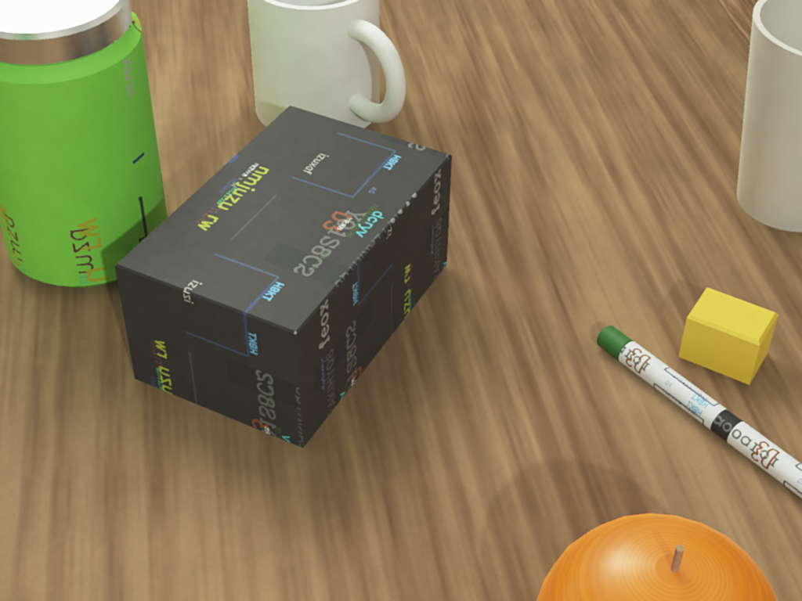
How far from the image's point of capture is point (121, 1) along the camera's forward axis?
518mm

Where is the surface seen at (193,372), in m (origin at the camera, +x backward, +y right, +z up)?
(-0.515, -0.084, -0.029)

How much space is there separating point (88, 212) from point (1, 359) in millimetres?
74

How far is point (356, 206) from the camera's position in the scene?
52.7 cm

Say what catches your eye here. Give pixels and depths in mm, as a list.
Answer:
- box (287, 271): 495 mm
- mug (323, 60): 643 mm

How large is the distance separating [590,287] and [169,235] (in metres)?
0.197

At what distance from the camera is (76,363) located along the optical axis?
547mm

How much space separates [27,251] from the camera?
1.865 ft

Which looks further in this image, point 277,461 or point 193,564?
point 277,461

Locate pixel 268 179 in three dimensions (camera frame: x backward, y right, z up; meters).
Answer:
(-0.540, -0.056, 0.051)

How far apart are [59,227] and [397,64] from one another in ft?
0.603

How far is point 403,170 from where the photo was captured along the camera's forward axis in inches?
21.51

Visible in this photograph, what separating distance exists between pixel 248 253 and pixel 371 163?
78mm

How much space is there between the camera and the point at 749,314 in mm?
537

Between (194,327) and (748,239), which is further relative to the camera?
(748,239)

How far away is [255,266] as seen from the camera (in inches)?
19.58

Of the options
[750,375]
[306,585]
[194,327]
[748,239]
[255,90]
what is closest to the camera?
[306,585]

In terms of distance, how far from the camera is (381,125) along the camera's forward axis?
0.687 meters
